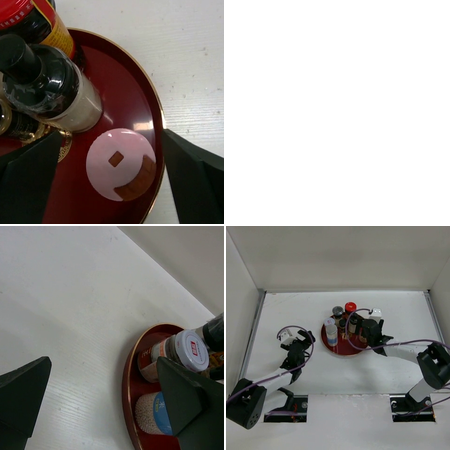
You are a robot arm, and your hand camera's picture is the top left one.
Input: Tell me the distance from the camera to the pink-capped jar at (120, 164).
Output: 8.5 inches
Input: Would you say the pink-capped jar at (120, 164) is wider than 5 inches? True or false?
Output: false
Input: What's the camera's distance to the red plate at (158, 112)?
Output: 8.6 inches
